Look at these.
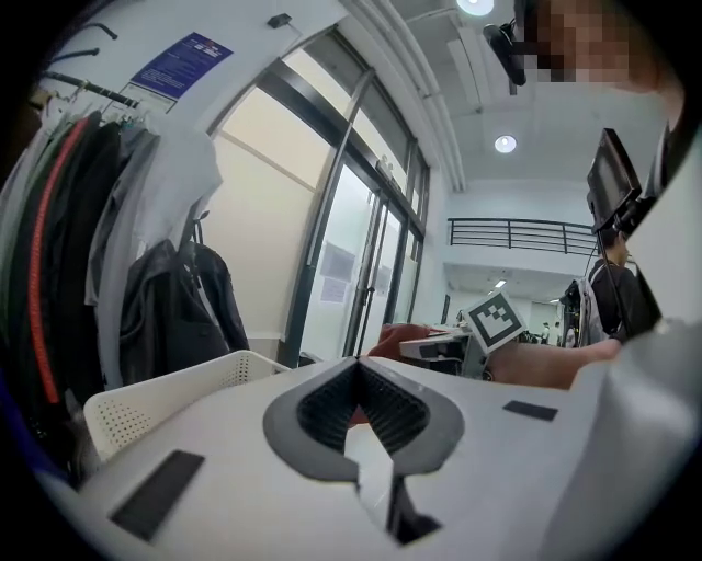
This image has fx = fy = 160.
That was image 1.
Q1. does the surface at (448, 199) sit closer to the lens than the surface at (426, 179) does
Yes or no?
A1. no

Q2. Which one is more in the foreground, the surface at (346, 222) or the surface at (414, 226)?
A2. the surface at (346, 222)

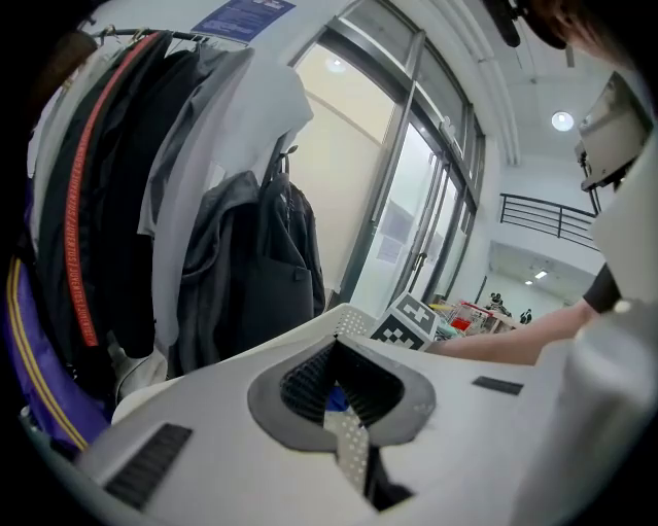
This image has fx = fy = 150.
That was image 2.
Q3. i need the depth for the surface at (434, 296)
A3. 7.5 feet

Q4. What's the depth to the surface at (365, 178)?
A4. 3.4 feet

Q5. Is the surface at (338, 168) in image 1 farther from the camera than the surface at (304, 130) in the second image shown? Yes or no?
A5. yes

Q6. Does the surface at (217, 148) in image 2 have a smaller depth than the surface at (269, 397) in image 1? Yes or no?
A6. no

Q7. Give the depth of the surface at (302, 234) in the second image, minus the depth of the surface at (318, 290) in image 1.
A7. -3.1 feet

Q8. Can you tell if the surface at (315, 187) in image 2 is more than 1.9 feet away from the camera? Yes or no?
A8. yes

